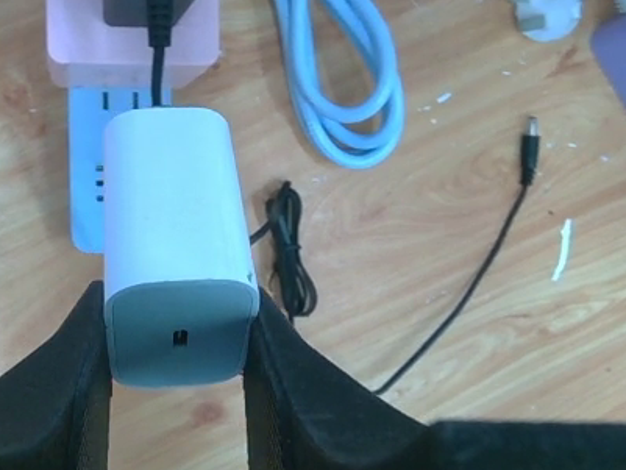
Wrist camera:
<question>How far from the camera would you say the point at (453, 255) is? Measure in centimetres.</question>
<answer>36.9 cm, roughly.</answer>
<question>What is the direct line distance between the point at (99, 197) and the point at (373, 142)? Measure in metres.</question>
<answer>Approximately 0.131 m.</answer>
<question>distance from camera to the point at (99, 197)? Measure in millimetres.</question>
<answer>Around 276 mm.</answer>
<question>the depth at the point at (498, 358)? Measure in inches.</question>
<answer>Looks like 15.1 in.</answer>
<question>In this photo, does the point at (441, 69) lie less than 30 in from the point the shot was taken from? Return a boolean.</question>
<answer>true</answer>
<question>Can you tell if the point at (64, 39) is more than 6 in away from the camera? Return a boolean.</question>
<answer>true</answer>
